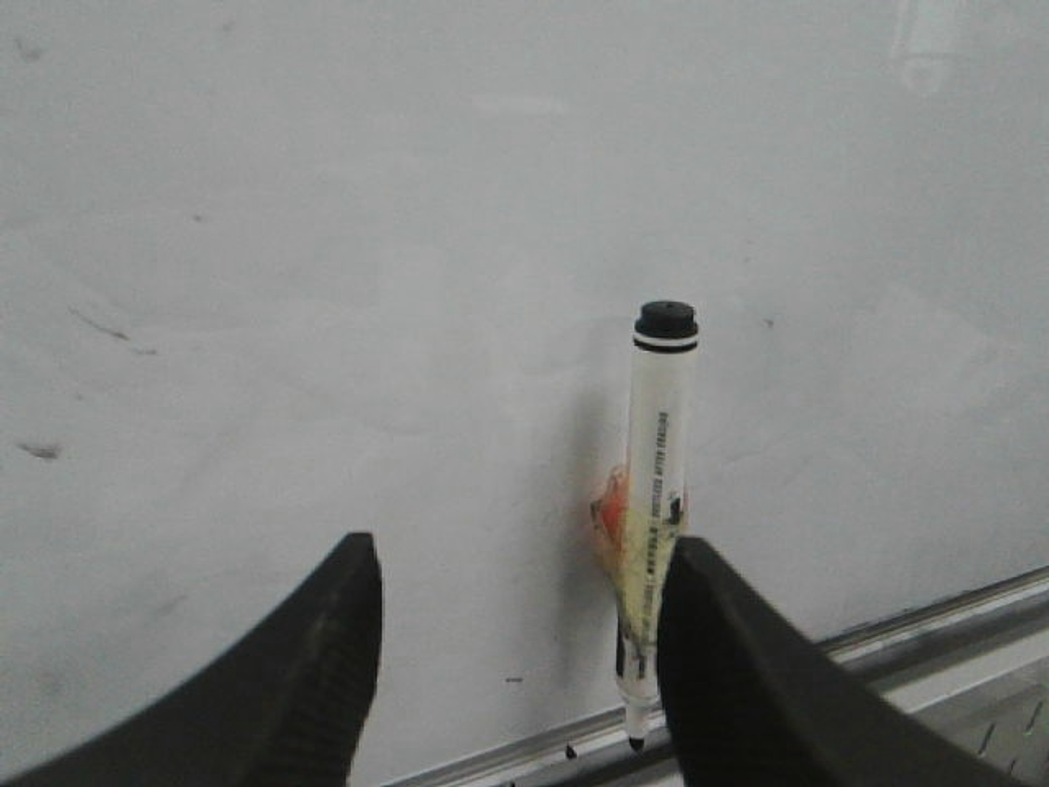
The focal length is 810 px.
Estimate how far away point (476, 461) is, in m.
0.18
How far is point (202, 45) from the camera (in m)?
0.14
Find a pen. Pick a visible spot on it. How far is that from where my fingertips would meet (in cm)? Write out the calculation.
Where the fingertips would meet: at (522, 590), depth ≈ 11.6 cm
Pen: at (659, 476), depth ≈ 19.6 cm
Ahead = object depth - fingertip depth = 19.6 - 11.6 = 8.0 cm
Right of the fingertips ≈ 3.3 cm
Down from the fingertips ≈ -0.5 cm
Distance = sqrt(ahead^2 + right^2 + down^2) = sqrt(8.0^2 + 3.3^2 + (-0.5)^2) = 8.7 cm
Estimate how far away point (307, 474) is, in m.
0.17
